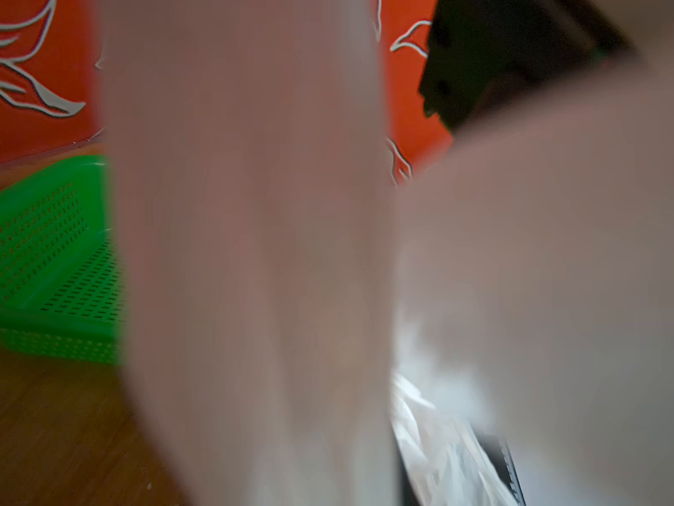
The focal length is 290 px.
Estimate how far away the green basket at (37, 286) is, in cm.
28.4
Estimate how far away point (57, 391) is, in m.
0.26
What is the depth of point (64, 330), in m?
0.22
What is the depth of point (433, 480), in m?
0.22
